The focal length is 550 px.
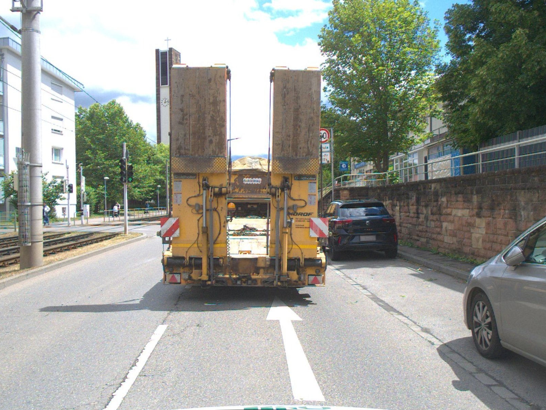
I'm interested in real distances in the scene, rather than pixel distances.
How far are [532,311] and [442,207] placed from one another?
9.61 m

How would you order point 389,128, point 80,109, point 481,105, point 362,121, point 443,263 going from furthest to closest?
point 80,109 → point 362,121 → point 389,128 → point 481,105 → point 443,263

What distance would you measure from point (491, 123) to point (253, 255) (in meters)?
11.2

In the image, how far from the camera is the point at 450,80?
2021 centimetres

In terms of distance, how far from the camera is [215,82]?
8197mm

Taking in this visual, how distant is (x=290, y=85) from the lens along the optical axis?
8310 millimetres

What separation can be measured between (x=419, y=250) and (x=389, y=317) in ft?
26.3

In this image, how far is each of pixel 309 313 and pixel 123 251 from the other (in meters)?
10.6

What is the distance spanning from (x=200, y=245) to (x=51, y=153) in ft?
150

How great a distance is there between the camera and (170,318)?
305 inches

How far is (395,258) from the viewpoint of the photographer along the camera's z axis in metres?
14.7

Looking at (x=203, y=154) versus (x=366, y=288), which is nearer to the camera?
(x=203, y=154)

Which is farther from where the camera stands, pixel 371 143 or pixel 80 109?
pixel 80 109

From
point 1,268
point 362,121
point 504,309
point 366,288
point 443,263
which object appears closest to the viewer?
point 504,309

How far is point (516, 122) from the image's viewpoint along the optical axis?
658 inches

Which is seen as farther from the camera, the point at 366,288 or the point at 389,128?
the point at 389,128

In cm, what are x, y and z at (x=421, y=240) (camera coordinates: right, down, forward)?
(422, 94, 1578)

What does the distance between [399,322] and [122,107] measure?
6250cm

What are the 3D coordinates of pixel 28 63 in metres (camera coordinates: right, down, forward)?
(-5.70, -3.15, 12.67)

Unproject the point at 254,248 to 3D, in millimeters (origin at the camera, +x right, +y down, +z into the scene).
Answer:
(-310, 674, 9028)

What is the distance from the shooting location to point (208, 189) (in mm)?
8280

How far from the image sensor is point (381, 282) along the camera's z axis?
10.8 meters

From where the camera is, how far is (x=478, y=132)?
17439 mm
